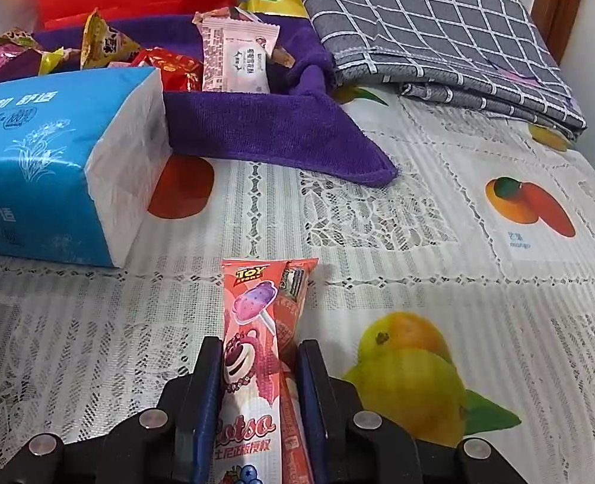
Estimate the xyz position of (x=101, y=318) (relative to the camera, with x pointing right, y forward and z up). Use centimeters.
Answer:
(-7.6, 12.5, -2.9)

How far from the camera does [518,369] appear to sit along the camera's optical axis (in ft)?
0.423

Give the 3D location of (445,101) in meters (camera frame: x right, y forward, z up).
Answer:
(0.135, 0.293, 0.126)

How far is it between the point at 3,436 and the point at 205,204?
13.8 cm

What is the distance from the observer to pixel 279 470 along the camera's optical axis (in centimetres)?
7.3

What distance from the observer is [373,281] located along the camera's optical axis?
0.153 metres

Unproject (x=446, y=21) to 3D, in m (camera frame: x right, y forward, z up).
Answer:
(0.182, 0.349, 0.260)

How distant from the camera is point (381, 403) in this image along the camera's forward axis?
0.116 m

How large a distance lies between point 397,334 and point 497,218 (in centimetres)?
11.0

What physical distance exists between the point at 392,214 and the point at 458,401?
9.8cm

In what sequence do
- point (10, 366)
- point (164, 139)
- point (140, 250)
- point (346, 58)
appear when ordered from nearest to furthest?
point (10, 366) → point (140, 250) → point (164, 139) → point (346, 58)

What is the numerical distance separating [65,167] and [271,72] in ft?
0.567

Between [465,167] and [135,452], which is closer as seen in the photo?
[135,452]

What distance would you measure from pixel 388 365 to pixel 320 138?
0.389 ft

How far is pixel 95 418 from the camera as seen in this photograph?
98mm

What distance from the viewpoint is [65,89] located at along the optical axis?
12.9 cm

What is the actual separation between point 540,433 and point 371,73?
262mm

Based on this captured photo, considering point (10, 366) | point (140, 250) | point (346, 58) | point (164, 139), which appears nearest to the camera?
point (10, 366)

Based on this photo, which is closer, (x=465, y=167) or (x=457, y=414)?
(x=457, y=414)

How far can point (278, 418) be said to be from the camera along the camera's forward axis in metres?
0.082

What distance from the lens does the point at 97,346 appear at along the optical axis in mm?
117

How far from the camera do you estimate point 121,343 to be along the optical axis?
120mm

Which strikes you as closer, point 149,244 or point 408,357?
point 408,357
